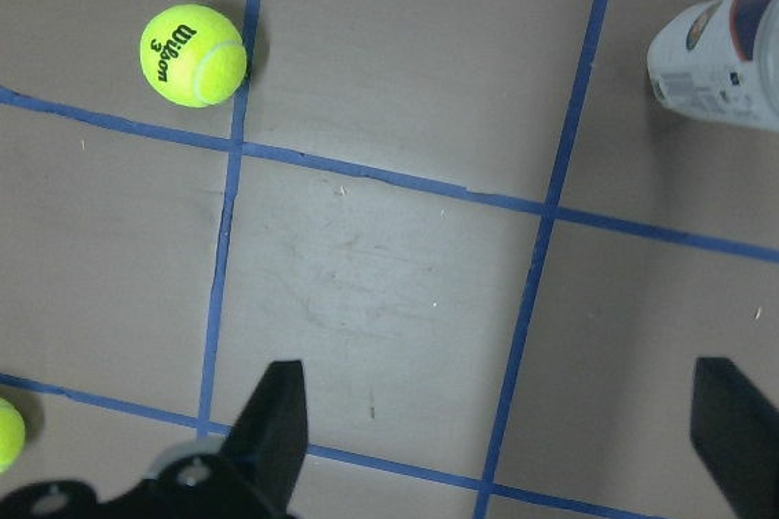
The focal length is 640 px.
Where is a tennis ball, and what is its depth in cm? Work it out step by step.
Location: (194, 61)
Edge pixels: (141, 55), (245, 55)
Size in pixels = 245 - 141 = 104 px
Actual size ≈ 6.3 cm
Distance from the camera = focal length · actual size / size in pixels = 640 · 6.3 / 104 = 38.8 cm
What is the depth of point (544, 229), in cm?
47.0
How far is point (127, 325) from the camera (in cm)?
51.1
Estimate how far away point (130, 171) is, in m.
0.48
